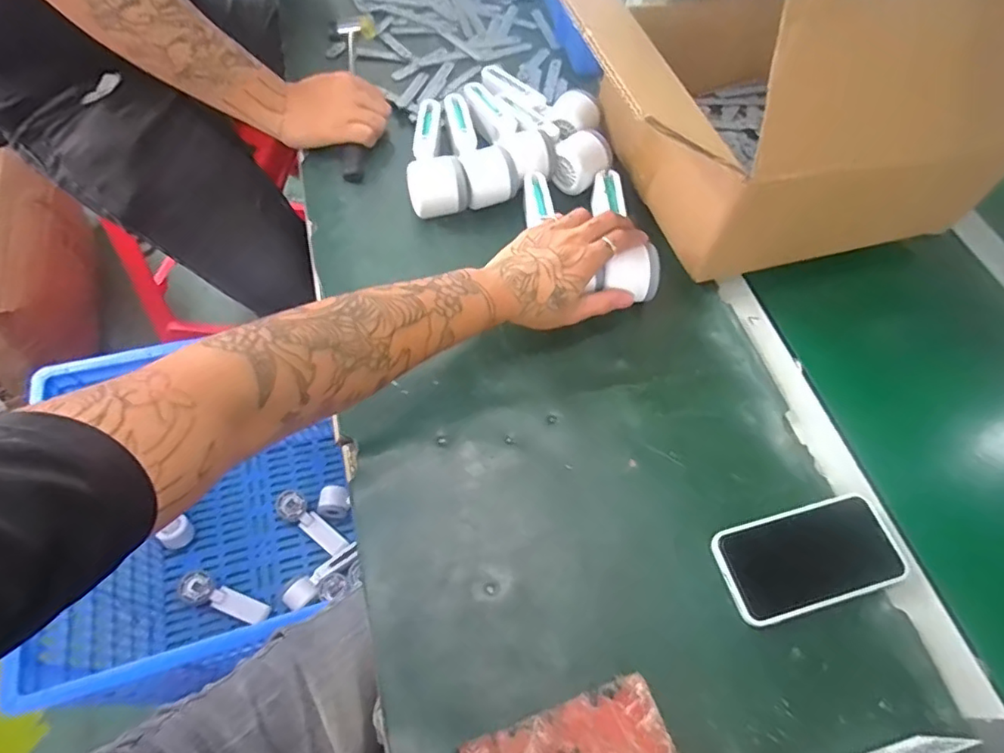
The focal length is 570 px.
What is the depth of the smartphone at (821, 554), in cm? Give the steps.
Edges: (726, 584), (887, 531)
Actual size across the line of sight ≈ 13.7 cm
Apparent size = √((887 - 726)² + (584 - 531)²) = 169 px
Distance from the camera = focal length × actual size / apparent size = 570 × 13.7 / 169 = 46.2 cm
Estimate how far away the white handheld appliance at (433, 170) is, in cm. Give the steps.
Edges: (423, 101), (451, 215)
Actual size across the line of sight ≈ 13.0 cm
Apparent size = √((451 - 423)² + (215 - 101)²) = 117 px
Distance from the camera = focal length × actual size / apparent size = 570 × 13.0 / 117 = 63.3 cm
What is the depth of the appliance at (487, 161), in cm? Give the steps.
Edges: (460, 94), (490, 206)
Actual size across the line of sight ≈ 13.5 cm
Apparent size = √((490 - 460)² + (206 - 94)²) = 116 px
Distance from the camera = focal length × actual size / apparent size = 570 × 13.5 / 116 = 66.3 cm
